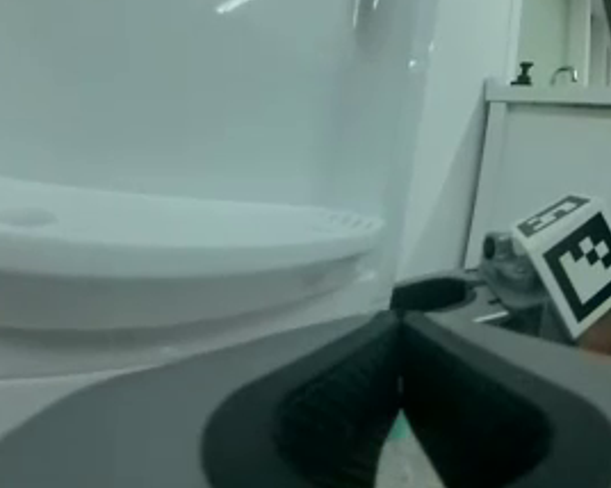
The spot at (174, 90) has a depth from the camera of 15 cm.
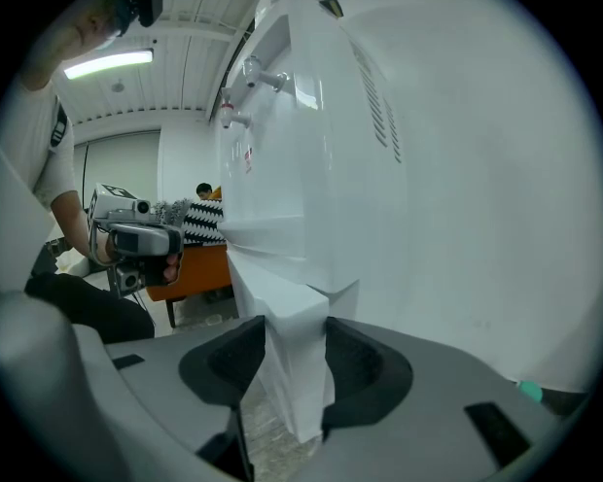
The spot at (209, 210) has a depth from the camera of 56 cm.
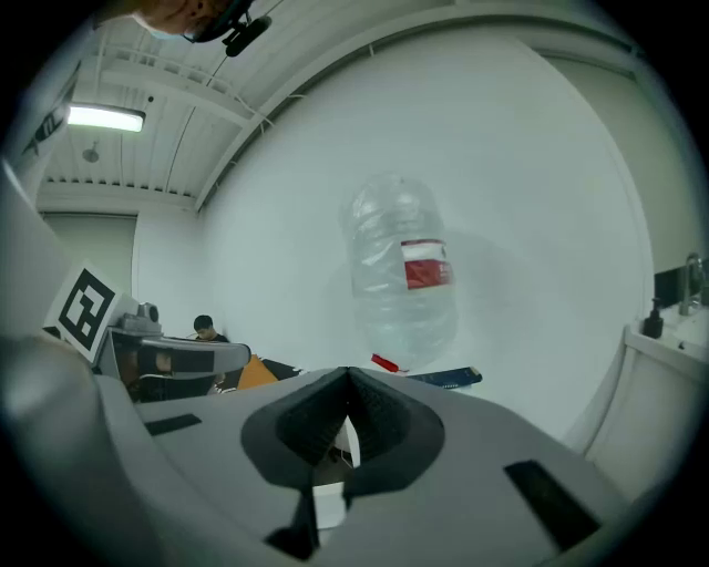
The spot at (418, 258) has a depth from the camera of 32 cm.
